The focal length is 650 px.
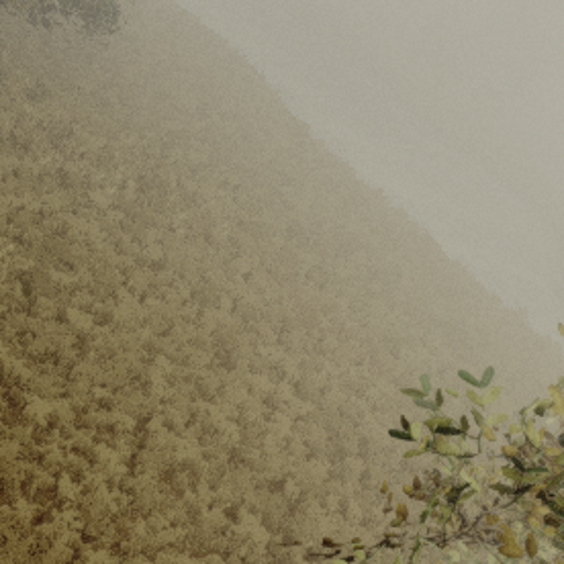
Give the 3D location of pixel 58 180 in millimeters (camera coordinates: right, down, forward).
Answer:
(-5885, -2677, 16372)

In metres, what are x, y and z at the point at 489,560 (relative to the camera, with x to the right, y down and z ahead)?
(2.24, 3.05, 8.01)

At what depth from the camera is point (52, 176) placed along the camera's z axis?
1628 centimetres

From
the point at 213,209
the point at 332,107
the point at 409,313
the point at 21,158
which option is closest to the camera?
the point at 21,158

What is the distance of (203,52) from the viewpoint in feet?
106

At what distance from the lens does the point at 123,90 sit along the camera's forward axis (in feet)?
77.4

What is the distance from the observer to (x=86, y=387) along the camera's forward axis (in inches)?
471

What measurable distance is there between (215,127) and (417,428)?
23220 millimetres

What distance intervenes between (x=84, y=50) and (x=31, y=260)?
1435 centimetres

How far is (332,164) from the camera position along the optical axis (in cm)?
3005

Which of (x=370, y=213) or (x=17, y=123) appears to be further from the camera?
(x=370, y=213)

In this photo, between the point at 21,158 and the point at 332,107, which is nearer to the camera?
the point at 21,158

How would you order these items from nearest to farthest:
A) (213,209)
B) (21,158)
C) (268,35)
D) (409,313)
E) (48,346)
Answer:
(48,346), (21,158), (213,209), (409,313), (268,35)

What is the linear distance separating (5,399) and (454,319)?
17352 millimetres

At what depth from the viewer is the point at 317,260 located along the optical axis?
20.8 metres

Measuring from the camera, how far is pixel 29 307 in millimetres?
12876

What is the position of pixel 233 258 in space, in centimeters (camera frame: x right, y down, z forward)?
(-147, -75, 1920)

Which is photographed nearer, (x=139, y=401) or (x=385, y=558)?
(x=139, y=401)

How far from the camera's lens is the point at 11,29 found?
21.6m
